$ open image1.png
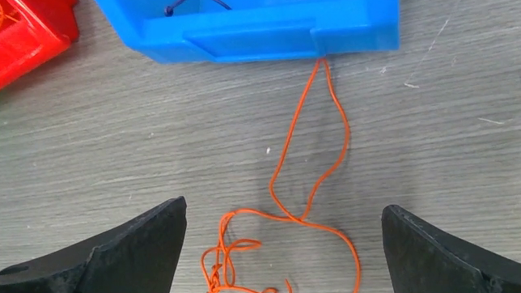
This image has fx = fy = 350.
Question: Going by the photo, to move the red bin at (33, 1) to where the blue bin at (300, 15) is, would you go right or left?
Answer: right

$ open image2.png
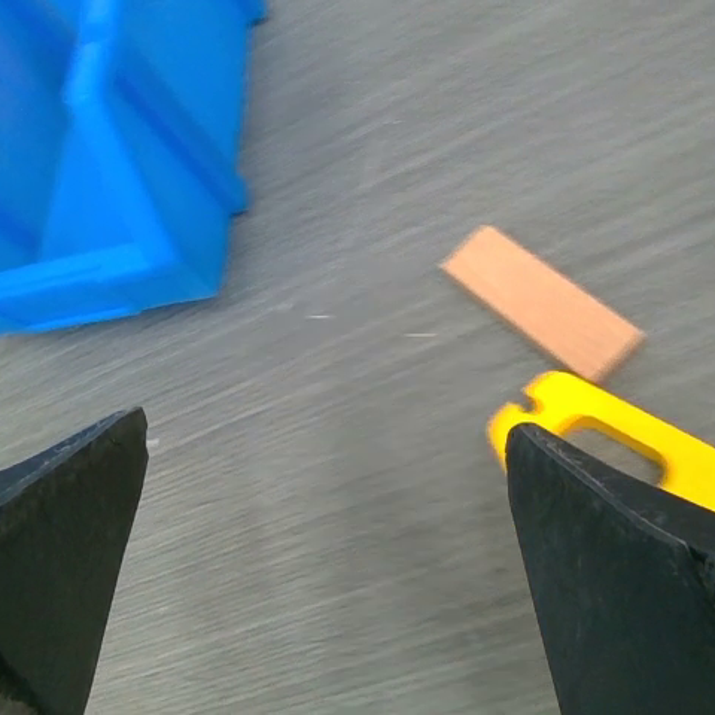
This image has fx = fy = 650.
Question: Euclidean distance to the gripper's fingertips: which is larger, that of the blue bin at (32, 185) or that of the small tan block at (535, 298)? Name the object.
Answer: blue bin

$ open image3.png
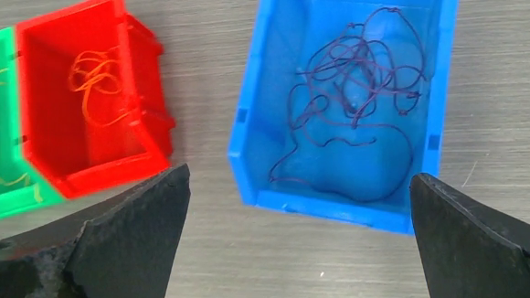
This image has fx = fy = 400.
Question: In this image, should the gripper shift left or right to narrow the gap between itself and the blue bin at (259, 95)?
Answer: left

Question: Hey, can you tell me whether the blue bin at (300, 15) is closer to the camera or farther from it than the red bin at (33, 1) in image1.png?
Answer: closer

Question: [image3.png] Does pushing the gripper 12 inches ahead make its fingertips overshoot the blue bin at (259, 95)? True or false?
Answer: true

